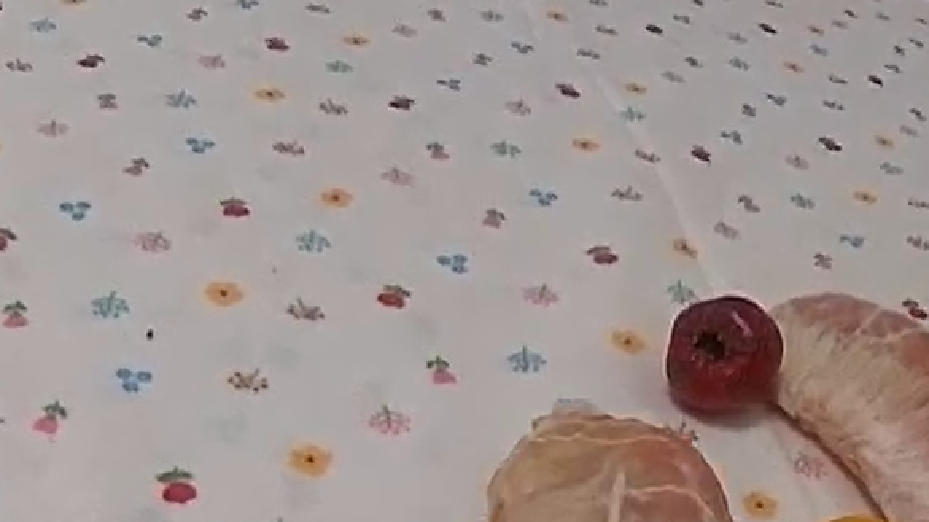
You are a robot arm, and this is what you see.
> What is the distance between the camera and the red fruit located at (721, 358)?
25.0cm.
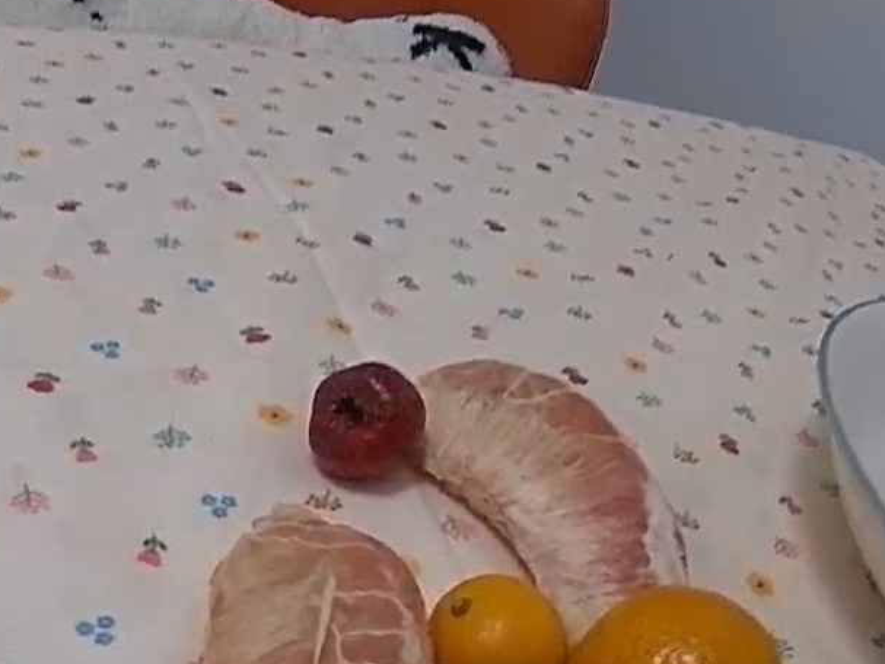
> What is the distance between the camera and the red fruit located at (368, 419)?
22.4cm.
